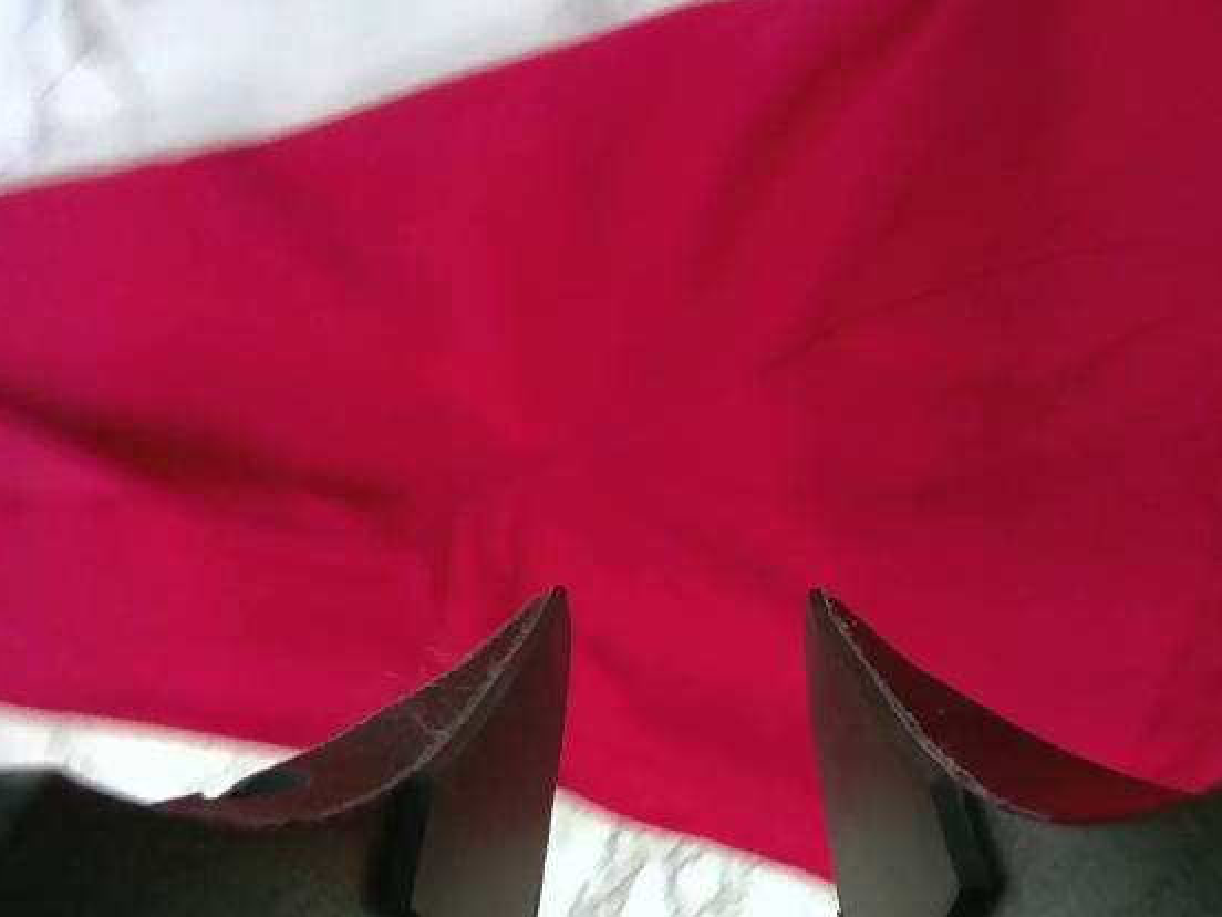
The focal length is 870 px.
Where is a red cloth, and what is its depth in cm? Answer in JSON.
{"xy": [961, 300], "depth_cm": 19.1}
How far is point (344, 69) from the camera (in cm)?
23.4
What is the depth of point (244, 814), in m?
0.060
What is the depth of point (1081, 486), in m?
0.189
